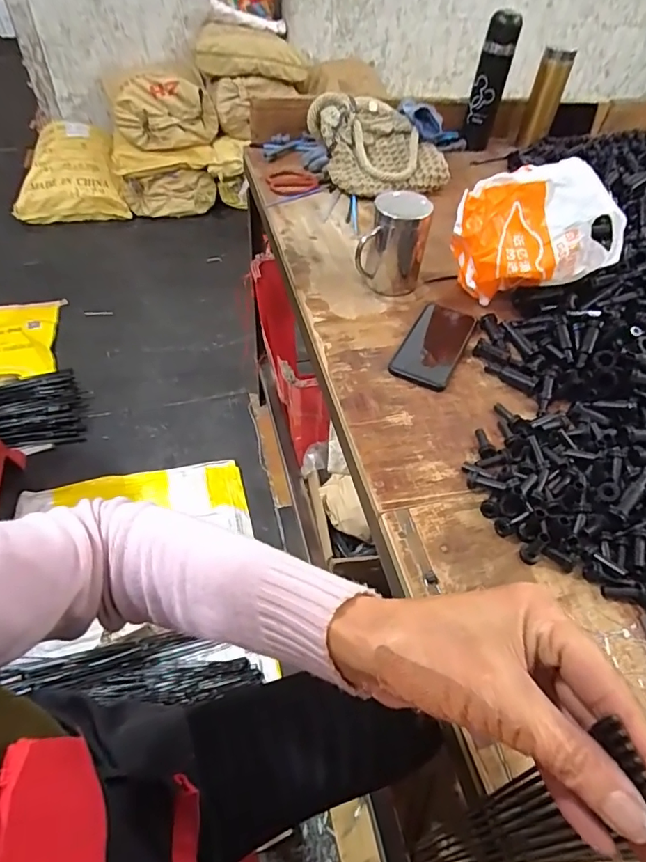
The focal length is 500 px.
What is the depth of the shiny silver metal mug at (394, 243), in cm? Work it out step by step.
Edge pixels: (404, 190), (379, 295)
Real size ≈ 15.1 cm
Apparent size = √((404 - 379)² + (295 - 190)²) = 108 px
Distance from the camera = focal length · real size / apparent size = 500 · 15.1 / 108 = 69.9 cm
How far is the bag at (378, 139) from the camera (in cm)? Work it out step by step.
Edge pixels: (325, 92), (426, 193)
Real size ≈ 26.6 cm
Apparent size = √((426 - 325)² + (193 - 92)²) = 143 px
Distance from the camera = focal length · real size / apparent size = 500 · 26.6 / 143 = 93.0 cm
